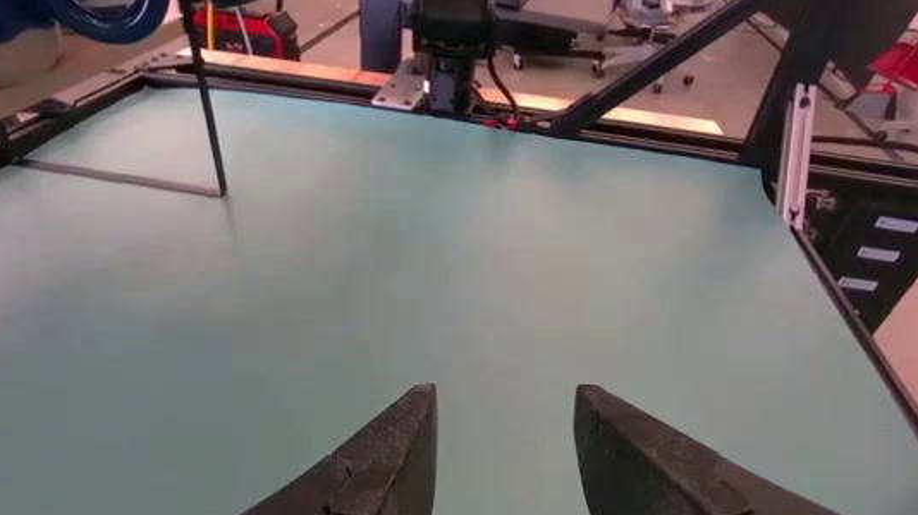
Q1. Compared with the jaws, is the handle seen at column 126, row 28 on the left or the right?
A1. Left

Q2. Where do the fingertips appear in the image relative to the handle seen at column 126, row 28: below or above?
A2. Below

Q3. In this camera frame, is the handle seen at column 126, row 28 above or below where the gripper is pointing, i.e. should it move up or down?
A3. Up

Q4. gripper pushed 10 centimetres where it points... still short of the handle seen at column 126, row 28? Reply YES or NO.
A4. YES

